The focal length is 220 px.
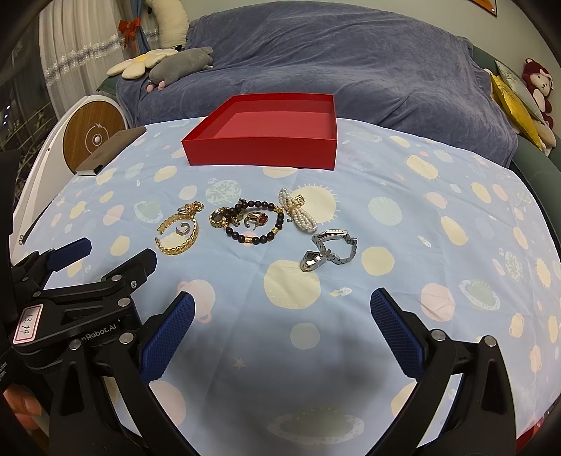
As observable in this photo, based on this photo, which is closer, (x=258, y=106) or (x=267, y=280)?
(x=267, y=280)

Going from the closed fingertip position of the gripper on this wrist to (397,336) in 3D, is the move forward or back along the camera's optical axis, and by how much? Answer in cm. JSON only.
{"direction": "back", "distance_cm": 5.3}

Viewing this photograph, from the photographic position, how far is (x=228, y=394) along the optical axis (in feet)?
0.43

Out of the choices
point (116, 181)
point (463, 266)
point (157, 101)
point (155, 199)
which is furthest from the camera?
point (157, 101)

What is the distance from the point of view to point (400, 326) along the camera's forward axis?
7.5 cm

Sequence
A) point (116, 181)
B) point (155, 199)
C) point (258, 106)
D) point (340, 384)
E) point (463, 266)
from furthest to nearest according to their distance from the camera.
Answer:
point (258, 106) > point (116, 181) > point (155, 199) > point (463, 266) > point (340, 384)

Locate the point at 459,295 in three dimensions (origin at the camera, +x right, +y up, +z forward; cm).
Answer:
(18.9, -7.2, 16.2)

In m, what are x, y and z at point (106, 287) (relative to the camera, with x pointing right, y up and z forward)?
(-0.094, -0.032, 0.085)

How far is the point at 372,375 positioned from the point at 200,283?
0.584ft

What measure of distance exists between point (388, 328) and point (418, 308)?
0.363ft

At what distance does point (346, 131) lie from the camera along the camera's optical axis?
382 millimetres

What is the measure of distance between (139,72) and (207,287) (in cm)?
140.9

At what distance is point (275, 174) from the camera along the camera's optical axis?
302 mm

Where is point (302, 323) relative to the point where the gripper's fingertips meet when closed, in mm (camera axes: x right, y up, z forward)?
(17, -44, 41)

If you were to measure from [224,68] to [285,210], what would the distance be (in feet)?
3.98

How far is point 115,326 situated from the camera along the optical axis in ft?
0.24

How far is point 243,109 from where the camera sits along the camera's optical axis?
0.47 metres

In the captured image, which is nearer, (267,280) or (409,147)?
(267,280)

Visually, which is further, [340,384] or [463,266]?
[463,266]

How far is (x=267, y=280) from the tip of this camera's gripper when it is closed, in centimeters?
7.2

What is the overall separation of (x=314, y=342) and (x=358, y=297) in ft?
0.18

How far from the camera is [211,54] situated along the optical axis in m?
1.03

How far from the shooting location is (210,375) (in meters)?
0.14

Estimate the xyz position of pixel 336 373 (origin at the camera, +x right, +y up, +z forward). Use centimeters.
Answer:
(4.4, -11.5, 13.9)

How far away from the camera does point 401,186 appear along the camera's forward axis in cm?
27.5

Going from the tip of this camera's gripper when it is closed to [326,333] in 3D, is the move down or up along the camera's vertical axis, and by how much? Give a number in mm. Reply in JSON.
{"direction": "down", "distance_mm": 52}

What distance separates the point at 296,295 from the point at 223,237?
10.4cm
